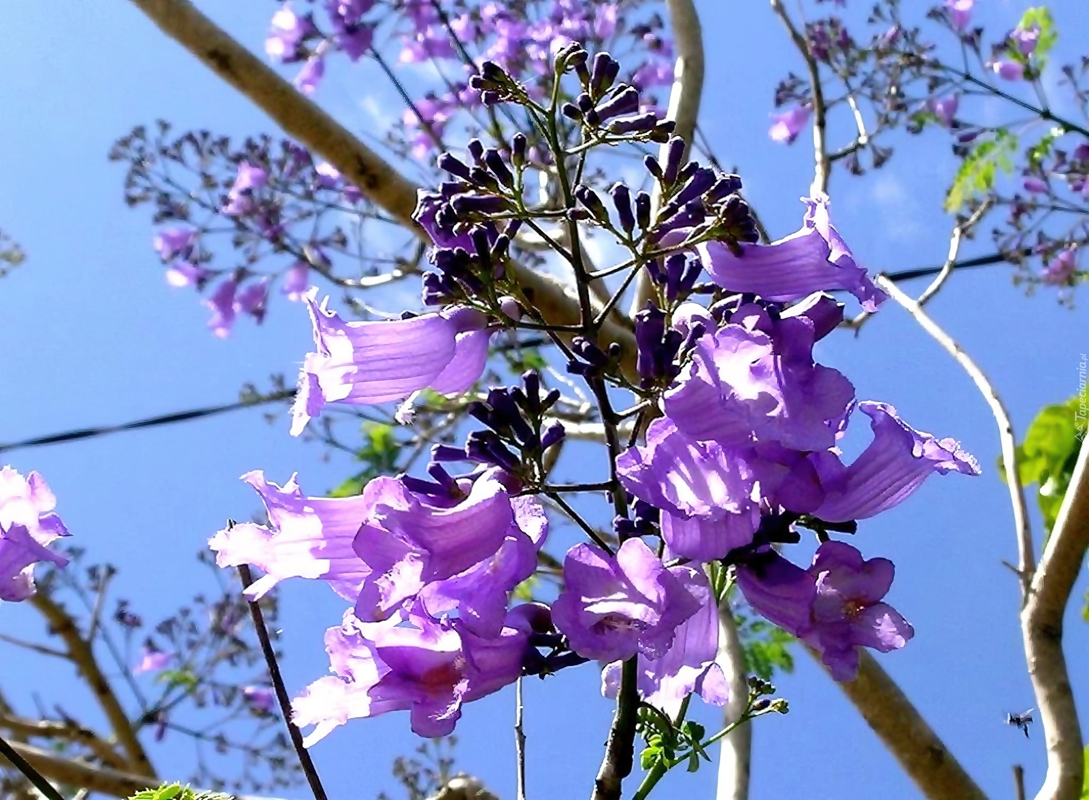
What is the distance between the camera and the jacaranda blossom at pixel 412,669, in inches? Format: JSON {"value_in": 12.5}
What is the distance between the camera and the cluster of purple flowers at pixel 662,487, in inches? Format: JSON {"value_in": 12.6}
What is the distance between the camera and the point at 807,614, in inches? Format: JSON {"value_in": 12.9}
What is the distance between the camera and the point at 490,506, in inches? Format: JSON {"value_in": 12.7}
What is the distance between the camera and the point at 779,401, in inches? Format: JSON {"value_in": 12.4}
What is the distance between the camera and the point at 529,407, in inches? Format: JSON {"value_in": 13.4}
